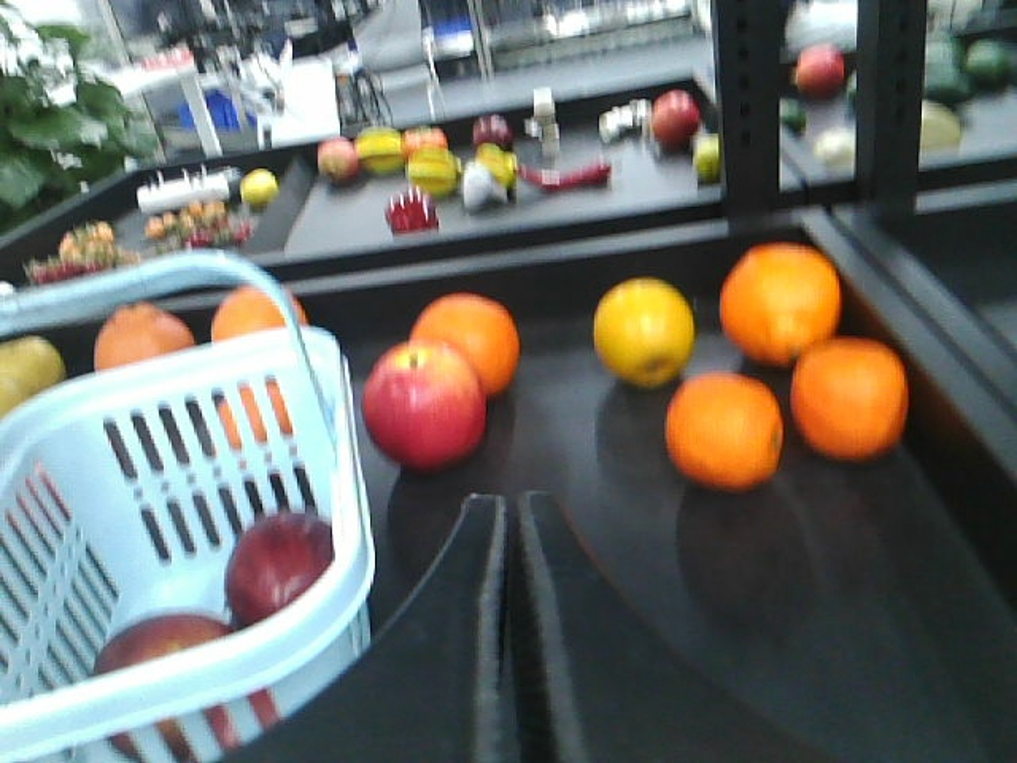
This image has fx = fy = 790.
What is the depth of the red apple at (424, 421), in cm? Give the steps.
Real size ≈ 10.1 cm
Endpoints: (424, 340), (424, 471)
Size in pixels = 471 − 340 = 131 px
Distance = focal length × real size ÷ size in pixels = 790 × 10.1 ÷ 131 = 60.9 cm
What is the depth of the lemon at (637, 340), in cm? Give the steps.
Real size ≈ 8.9 cm
Endpoints: (619, 378), (667, 283)
Size in pixels = √((667 − 619)² + (378 − 283)²) = 106 px
Distance = focal length × real size ÷ size in pixels = 790 × 8.9 ÷ 106 = 66.3 cm
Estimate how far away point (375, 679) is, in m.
0.071
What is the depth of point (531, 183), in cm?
120.4
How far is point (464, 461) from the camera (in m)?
0.615
